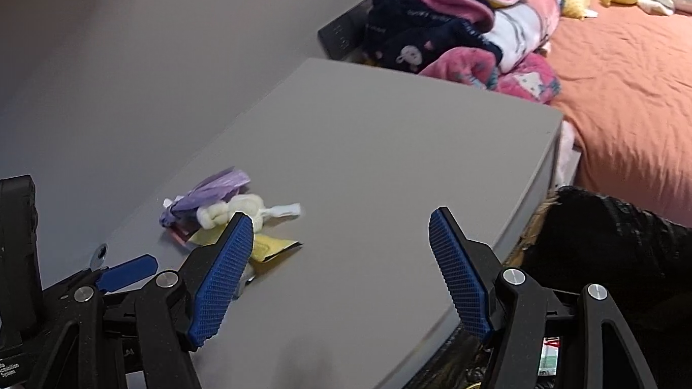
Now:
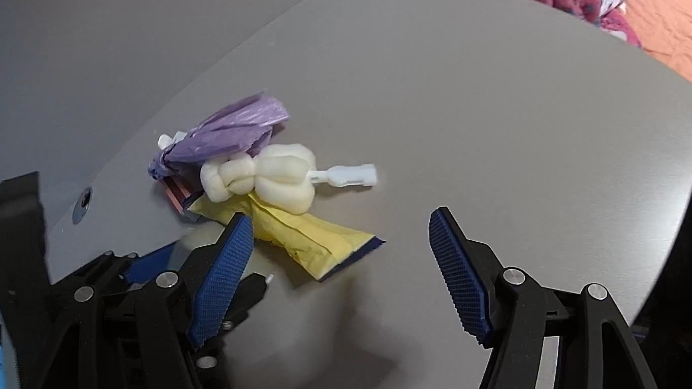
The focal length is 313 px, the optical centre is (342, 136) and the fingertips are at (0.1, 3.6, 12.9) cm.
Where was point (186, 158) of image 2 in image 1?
[186, 207]
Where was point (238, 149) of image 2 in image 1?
[218, 197]
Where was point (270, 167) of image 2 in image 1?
[236, 206]
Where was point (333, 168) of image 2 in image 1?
[274, 207]
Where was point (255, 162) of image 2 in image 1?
[228, 204]
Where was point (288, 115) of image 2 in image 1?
[250, 179]
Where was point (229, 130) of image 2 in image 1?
[212, 189]
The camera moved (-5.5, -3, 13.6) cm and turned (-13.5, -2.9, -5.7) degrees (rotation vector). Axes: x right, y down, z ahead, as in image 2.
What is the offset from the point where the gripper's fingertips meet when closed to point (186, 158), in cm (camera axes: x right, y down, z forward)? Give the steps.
Same point in image 1: (186, 207)
Lens distortion: too large to triangulate
Depth ≈ 20.5 cm
Right of the camera ≈ -11.3 cm
Down from the camera ≈ 1.6 cm
From the fingertips = (right, down, depth) − fingertips = (-11.3, 1.6, 20.5) − (0.1, 3.6, 12.9) = (-11.4, -2.0, 7.6) cm
Would closing now pinch that exact spot? no
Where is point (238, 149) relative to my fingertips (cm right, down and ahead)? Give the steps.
Same point in image 1: (218, 197)
Lens distortion: too large to triangulate
Depth ≈ 18.0 cm
Right of the camera ≈ -6.3 cm
Down from the camera ≈ 0.8 cm
From the fingertips = (right, down, depth) − fingertips = (-6.3, 0.8, 18.0) − (0.1, 3.6, 12.9) = (-6.4, -2.8, 5.1) cm
Would closing now pinch that exact spot? no
